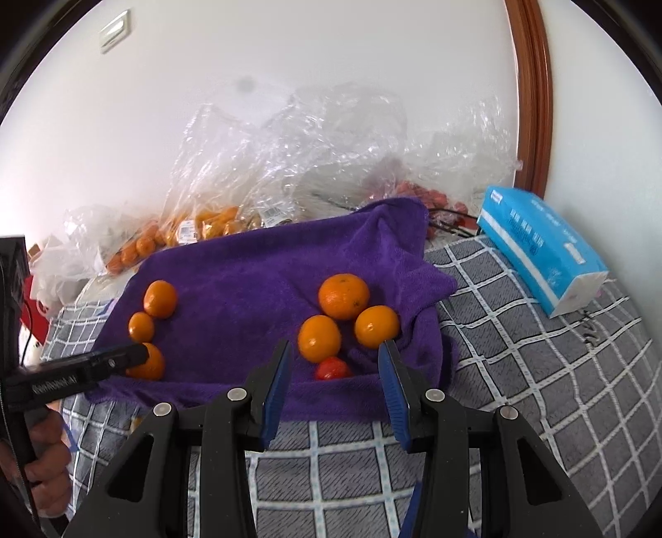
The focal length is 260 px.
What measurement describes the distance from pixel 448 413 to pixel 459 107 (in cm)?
47.9

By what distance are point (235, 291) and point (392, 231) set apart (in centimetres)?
17.7

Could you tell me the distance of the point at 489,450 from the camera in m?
0.055

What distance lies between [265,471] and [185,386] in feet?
0.254

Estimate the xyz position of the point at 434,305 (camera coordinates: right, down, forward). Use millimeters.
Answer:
(71, 16, 173)

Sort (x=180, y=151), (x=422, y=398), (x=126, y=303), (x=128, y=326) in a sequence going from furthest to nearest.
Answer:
(x=180, y=151)
(x=126, y=303)
(x=128, y=326)
(x=422, y=398)

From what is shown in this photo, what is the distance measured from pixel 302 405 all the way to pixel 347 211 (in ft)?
0.826

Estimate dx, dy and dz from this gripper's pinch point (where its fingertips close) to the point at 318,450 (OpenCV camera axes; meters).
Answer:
(-0.012, 0.070, 0.007)

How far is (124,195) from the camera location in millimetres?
393

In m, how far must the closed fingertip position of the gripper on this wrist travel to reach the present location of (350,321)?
0.078

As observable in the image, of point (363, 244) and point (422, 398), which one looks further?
point (363, 244)

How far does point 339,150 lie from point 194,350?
0.849 feet

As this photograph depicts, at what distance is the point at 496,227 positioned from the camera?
241 millimetres

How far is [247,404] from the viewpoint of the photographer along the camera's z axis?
7.1 cm

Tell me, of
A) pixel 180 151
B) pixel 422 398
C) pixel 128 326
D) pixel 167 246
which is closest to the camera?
pixel 422 398

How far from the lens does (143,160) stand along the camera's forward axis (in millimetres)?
358

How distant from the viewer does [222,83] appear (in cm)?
29.8

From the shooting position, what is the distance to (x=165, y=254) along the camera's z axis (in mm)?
293

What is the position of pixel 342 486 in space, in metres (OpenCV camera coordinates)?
(0.004, 0.121, 0.116)

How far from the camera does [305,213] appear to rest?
0.320 meters

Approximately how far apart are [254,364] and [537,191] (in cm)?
57.4

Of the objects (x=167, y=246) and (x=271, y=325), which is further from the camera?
(x=167, y=246)

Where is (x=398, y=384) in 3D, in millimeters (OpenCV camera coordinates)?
(22, 36, 83)

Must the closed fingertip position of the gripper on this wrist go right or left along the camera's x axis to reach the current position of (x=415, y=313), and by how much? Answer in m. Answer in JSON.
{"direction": "right", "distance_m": 0.054}

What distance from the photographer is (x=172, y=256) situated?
11.52 inches

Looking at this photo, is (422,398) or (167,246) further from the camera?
(167,246)

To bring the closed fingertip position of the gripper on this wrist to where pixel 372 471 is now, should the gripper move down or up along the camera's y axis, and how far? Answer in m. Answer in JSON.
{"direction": "down", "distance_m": 0.077}
